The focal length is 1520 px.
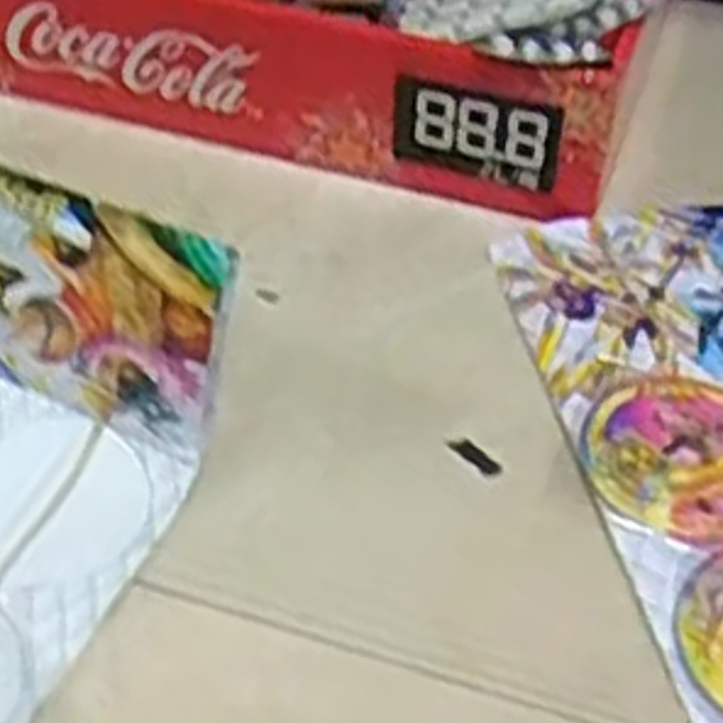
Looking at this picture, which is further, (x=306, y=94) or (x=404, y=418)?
(x=306, y=94)

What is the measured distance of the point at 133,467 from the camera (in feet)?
2.291

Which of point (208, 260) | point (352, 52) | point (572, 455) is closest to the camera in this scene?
point (208, 260)

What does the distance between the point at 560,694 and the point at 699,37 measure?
1.653 ft

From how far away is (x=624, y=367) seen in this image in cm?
74.7

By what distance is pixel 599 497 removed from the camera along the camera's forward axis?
696 millimetres

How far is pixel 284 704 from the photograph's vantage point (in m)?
0.634

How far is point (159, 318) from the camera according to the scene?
0.659 m

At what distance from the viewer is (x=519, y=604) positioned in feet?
2.161

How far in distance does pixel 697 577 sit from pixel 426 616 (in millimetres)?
118

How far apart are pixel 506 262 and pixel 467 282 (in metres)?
0.023

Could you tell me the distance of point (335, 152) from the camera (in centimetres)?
84.8

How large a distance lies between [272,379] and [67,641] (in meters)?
0.170

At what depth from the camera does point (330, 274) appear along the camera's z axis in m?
0.816

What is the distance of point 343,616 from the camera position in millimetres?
661

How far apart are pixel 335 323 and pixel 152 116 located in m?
0.183

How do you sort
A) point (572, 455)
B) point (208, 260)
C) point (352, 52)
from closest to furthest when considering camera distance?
1. point (208, 260)
2. point (572, 455)
3. point (352, 52)

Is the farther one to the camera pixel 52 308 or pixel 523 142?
pixel 523 142

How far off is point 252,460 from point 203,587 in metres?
0.072

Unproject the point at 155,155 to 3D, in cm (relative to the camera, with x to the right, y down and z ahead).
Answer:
(-11.5, -11.5, 84.4)

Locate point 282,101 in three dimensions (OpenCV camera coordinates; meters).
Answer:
(-0.044, -0.144, 0.836)

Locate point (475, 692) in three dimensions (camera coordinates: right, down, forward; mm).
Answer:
(47, 136, 637)

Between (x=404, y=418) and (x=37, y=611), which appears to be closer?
(x=37, y=611)
